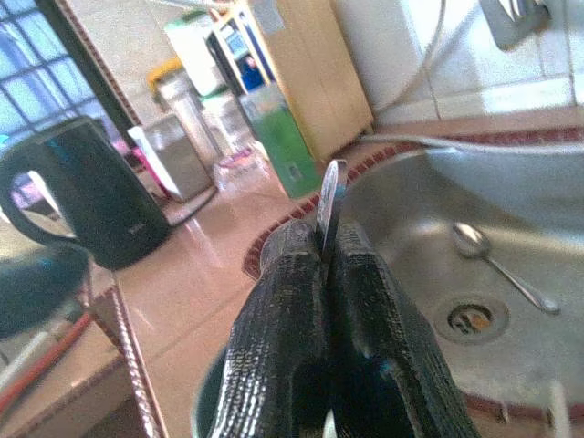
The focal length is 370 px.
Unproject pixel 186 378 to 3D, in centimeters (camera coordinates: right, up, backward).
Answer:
(-9.5, -14.4, -32.2)

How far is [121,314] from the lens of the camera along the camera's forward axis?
505 mm

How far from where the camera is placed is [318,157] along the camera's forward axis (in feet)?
2.000

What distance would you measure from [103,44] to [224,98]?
0.430m

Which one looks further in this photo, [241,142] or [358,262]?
[241,142]

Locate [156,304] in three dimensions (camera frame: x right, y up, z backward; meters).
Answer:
(-0.181, -0.118, -0.481)

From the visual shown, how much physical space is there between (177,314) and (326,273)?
15.46 inches

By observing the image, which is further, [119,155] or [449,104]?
[119,155]

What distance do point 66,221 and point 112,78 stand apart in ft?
1.818

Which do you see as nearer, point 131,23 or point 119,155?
point 119,155

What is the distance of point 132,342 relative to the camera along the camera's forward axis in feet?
1.383

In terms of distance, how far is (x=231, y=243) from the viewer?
21.37 inches

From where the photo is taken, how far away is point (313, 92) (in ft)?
1.935

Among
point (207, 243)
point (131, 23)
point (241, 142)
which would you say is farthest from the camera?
point (131, 23)

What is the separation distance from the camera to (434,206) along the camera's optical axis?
1.847 feet

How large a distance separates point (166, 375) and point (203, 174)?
2.025 ft

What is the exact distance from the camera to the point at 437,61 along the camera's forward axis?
0.539 meters

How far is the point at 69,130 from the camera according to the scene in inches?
22.94

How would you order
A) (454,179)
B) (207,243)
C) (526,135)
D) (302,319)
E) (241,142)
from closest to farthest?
(302,319) → (526,135) → (454,179) → (207,243) → (241,142)

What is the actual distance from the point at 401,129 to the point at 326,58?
172mm

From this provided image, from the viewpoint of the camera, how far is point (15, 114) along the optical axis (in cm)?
101.5

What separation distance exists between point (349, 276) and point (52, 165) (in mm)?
649

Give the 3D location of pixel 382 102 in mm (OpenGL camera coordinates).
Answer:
(161, 203, -663)
